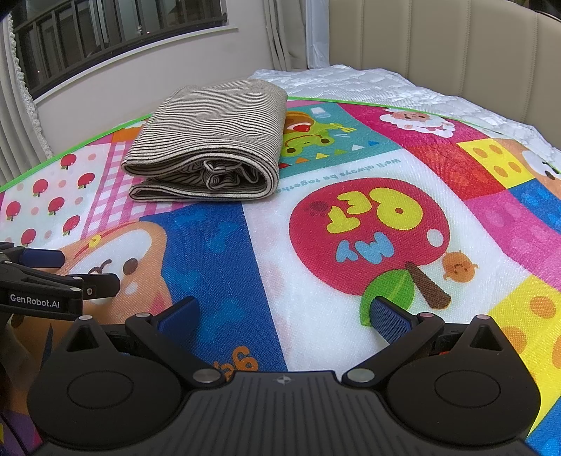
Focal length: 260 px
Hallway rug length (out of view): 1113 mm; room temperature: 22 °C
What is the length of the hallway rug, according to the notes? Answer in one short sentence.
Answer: The hallway rug is 1113 mm long.
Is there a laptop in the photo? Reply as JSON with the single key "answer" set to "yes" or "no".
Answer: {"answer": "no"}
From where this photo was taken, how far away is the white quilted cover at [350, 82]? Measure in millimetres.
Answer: around 560 mm
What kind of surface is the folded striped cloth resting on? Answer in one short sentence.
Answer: It is resting on a colorful, cartoon-patterned mat or blanket.
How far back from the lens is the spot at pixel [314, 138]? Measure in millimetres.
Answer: around 306 mm
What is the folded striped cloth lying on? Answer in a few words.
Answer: On the colorful patterned mat
